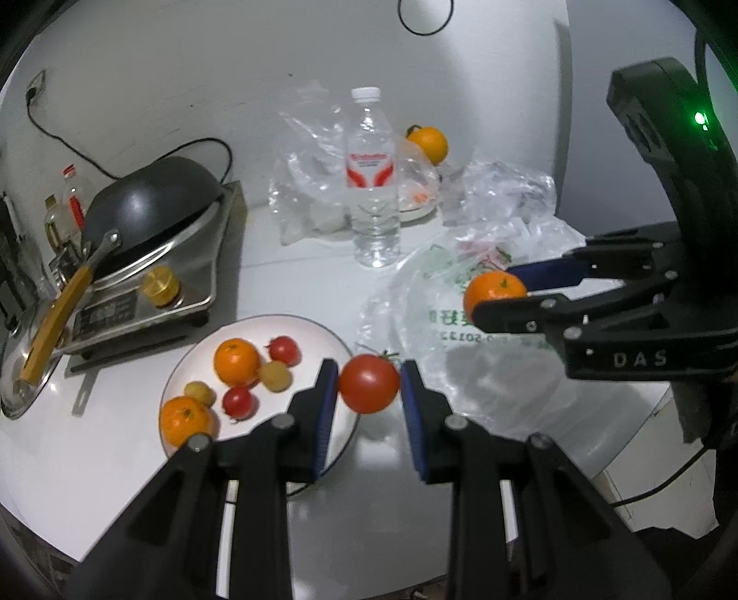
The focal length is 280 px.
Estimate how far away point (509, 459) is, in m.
0.065
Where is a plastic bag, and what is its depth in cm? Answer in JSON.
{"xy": [443, 319], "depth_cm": 29.1}
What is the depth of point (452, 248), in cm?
32.9
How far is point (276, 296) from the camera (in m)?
0.342
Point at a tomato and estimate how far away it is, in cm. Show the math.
Location: (369, 383)
Edges: (369, 353), (369, 414)
Size in the image = 414 − 353 = 61 px
Actual size ≈ 2.7 cm
Depth = focal length × actual size ÷ size in the image = 280 × 2.7 ÷ 61 = 12.4 cm
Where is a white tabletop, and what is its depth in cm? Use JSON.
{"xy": [300, 286], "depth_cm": 35.4}
